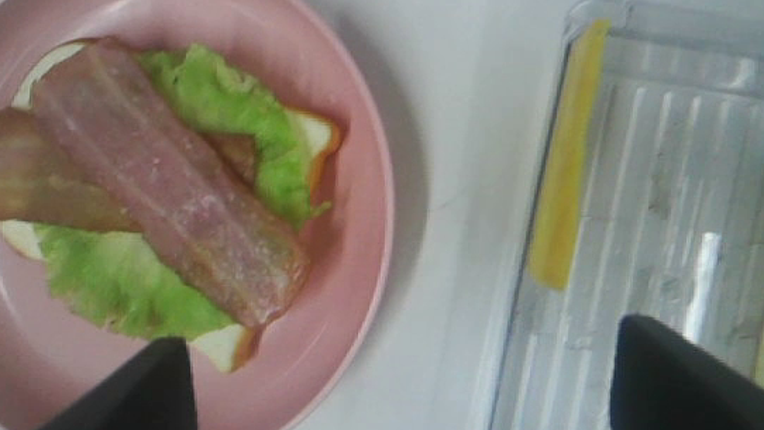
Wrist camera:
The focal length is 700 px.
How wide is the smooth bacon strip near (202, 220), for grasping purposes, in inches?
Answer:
Around 1.7 inches across.
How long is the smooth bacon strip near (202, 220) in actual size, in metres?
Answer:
Looks like 0.132 metres.
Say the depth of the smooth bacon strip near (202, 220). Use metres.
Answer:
Roughly 0.271 metres from the viewpoint.
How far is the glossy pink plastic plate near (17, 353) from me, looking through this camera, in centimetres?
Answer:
Roughly 30.7 centimetres from the viewpoint.
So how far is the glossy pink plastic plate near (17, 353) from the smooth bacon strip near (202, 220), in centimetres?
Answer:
About 11.2 centimetres apart.
